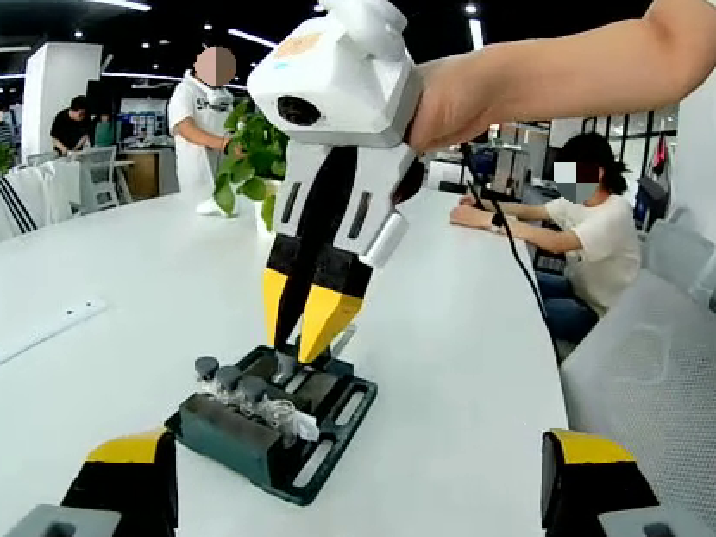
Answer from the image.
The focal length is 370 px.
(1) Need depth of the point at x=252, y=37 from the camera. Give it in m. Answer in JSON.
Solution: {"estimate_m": 4.23}
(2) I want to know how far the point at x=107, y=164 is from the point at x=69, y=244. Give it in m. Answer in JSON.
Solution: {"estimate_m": 2.42}
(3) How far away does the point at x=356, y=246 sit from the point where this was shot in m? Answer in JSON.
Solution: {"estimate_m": 0.19}
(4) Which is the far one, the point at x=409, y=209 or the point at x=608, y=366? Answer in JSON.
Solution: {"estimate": "point at x=409, y=209"}
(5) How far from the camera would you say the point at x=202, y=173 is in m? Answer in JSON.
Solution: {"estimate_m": 1.39}
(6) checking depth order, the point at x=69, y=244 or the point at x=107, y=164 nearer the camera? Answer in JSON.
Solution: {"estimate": "point at x=69, y=244"}
